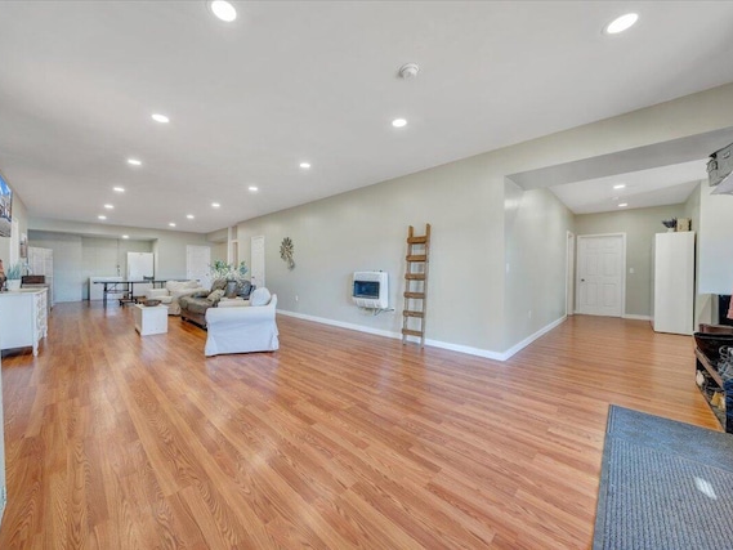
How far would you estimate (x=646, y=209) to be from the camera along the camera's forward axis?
7087 millimetres

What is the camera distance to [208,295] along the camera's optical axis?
5.93 m

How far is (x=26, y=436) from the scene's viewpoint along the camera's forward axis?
1863 mm

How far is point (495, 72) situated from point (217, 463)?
3.29m

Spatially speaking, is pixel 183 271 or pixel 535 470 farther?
pixel 183 271

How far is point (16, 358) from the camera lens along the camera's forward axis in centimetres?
345

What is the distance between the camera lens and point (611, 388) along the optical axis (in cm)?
303

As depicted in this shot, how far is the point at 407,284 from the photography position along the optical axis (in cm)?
469

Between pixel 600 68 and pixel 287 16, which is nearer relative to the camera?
pixel 287 16

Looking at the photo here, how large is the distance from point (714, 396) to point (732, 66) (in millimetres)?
2615

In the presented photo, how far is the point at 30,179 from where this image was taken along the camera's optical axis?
474 cm

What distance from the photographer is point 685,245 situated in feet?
18.2

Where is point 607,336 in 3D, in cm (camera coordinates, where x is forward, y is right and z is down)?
(532, 409, 106)

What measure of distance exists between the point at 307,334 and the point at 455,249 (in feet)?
9.16

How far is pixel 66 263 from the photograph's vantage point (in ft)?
30.3

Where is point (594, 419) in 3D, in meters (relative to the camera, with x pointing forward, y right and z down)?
(2.41, 1.76, 1.12)

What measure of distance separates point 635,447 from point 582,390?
0.97m

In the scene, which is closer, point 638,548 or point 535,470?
point 638,548

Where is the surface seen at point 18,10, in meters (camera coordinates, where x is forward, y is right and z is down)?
(1.63, -2.02, -1.53)

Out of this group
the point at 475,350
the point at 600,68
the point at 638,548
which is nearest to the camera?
the point at 638,548

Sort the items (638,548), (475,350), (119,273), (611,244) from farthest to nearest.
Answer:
(119,273), (611,244), (475,350), (638,548)

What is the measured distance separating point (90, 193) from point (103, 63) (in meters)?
5.02

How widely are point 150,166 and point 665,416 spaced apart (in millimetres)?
6377
